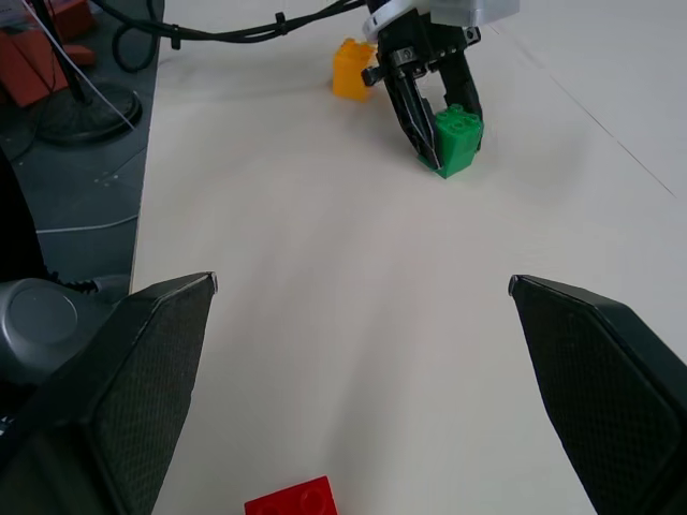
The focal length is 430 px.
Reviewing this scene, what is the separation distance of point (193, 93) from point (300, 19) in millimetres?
109

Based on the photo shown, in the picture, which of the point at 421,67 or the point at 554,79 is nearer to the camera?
the point at 421,67

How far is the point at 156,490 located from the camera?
69mm

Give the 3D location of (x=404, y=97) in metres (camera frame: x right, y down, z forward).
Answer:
(0.045, -0.109, 0.287)

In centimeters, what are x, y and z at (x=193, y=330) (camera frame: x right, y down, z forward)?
(-3.0, 1.5, 8.7)

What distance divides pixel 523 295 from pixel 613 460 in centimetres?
3.7

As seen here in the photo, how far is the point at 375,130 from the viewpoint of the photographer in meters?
0.333

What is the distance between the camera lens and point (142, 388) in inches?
2.51

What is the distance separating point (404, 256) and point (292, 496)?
0.151 meters

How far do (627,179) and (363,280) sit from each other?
22.2cm

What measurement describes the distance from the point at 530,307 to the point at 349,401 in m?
0.131

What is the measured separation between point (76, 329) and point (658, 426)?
1.351 feet

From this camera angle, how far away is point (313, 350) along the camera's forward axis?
21.9cm

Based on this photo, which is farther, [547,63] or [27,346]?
[547,63]

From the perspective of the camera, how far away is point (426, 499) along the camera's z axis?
17.6 centimetres

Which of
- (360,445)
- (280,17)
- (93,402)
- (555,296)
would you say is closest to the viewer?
(93,402)

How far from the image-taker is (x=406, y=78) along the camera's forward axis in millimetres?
283

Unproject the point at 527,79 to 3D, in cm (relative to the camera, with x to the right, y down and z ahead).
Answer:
(17.8, -16.6, 39.4)

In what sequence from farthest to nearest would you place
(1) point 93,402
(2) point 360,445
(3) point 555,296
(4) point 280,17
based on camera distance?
(4) point 280,17 → (2) point 360,445 → (3) point 555,296 → (1) point 93,402

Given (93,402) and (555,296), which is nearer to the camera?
(93,402)

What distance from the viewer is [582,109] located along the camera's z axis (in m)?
0.367

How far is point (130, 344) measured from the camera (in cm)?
6.1

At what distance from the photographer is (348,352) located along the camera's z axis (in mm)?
219
